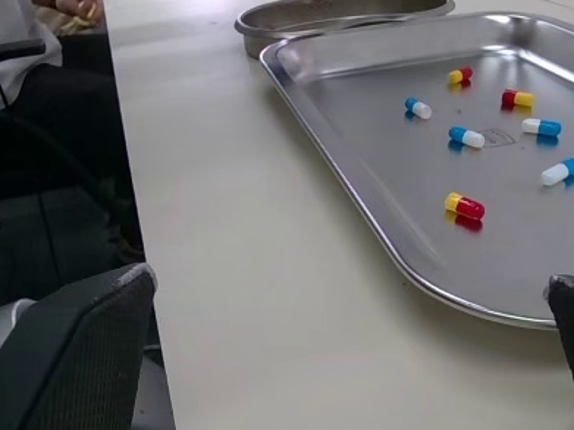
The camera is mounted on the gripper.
* **depth at pixel (395, 46):** 41 cm
* **pixel (244, 166) rearward offset from pixel (234, 361):** 12 cm
* **pixel (240, 410) to pixel (134, 307) depth separation:** 8 cm
* **pixel (191, 59) depth (from camera):** 47 cm
* **distance camera to pixel (348, 13):** 52 cm
